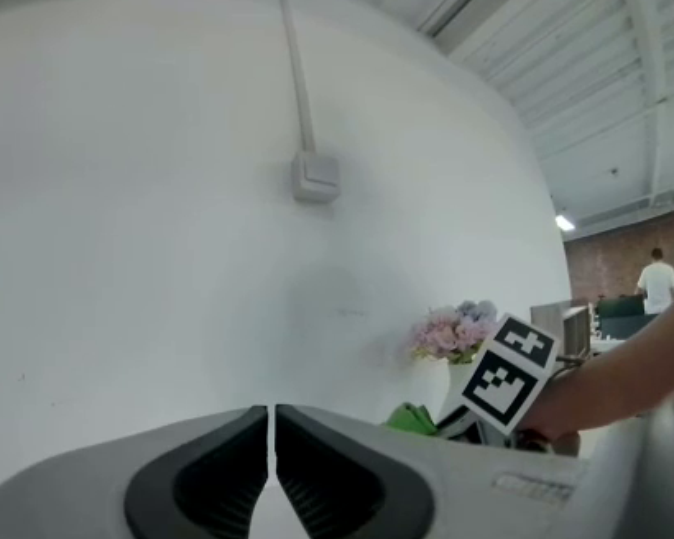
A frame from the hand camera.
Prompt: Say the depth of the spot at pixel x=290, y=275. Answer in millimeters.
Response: approximately 438 mm

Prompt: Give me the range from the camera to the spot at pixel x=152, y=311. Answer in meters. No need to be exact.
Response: approximately 0.30 m

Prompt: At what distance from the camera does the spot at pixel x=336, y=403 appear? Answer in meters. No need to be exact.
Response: approximately 0.43 m

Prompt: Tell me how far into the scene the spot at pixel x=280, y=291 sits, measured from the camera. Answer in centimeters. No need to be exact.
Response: approximately 42 cm

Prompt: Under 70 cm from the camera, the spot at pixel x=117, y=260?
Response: yes

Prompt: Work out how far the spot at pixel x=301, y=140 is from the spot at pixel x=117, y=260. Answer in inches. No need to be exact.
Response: approximately 17 in

